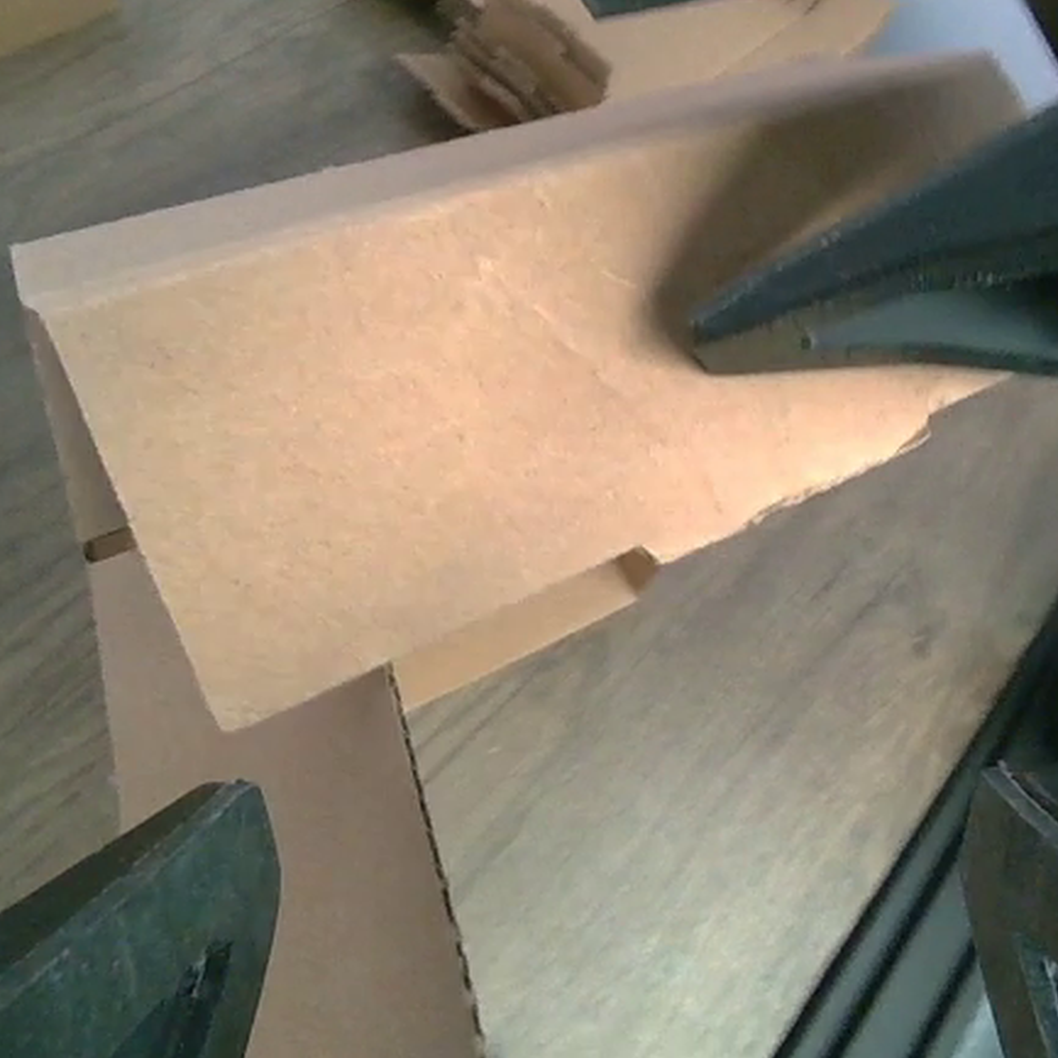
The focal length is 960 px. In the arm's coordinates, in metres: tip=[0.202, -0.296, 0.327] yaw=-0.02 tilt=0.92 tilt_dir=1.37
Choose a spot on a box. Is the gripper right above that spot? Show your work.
Box: at (387, 414)
Where the gripper would land: (427, 930)
Offset right in the image ≈ -0.027 m
Offset up in the image ≈ 0.054 m
Image right, in the arm's axes = (cos(yaw), sin(yaw)) = (cos(-0.02), sin(-0.02)) = (1.000, -0.020)
Image up, in the arm's axes = (-sin(yaw), cos(yaw)) = (0.020, 1.000)
Move = offset right * image right + offset up * image up = -0.027 * (1.000, -0.020) + 0.054 * (0.020, 1.000) = (-0.026, 0.055) m
New position = tip + move = (0.202, -0.296) + (-0.026, 0.055) = (0.176, -0.241) m
Distance to move = sqrt((-0.026)^2 + 0.055^2) = 0.061 m
Lined up (within 0.02 m)? 0.061 >= 0.02, so no
